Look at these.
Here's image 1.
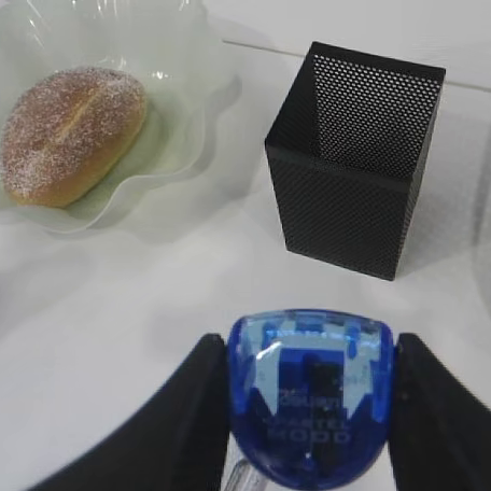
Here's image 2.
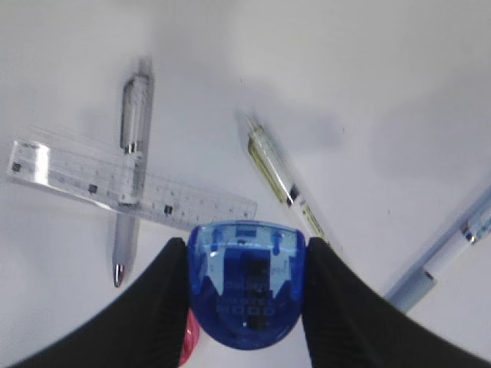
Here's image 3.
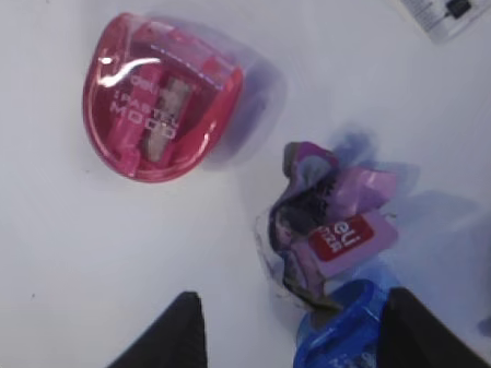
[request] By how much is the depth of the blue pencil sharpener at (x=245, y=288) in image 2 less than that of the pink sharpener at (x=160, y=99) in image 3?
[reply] 1.2 inches
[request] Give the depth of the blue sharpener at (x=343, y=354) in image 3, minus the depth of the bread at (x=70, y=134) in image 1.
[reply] -6.6 inches
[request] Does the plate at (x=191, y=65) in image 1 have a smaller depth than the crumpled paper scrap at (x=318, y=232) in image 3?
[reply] No
